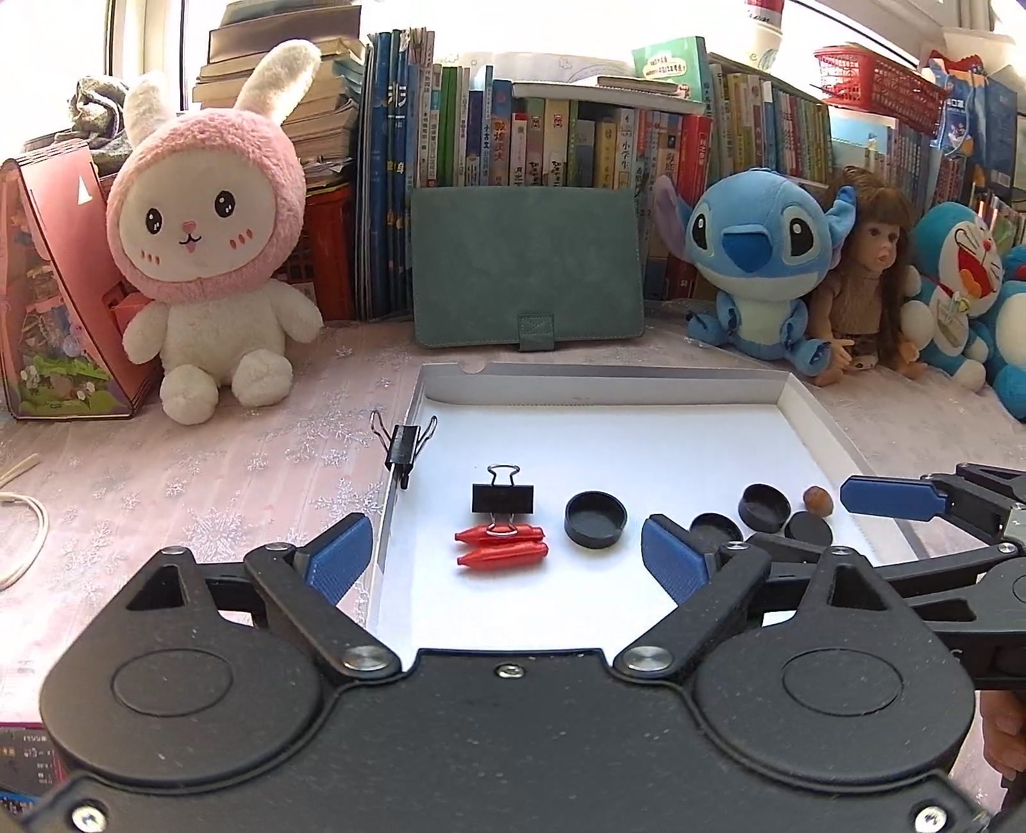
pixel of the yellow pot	No yellow pot in this image.
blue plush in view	Yes.
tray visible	Yes.
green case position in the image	(526, 266)
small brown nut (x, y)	(819, 500)
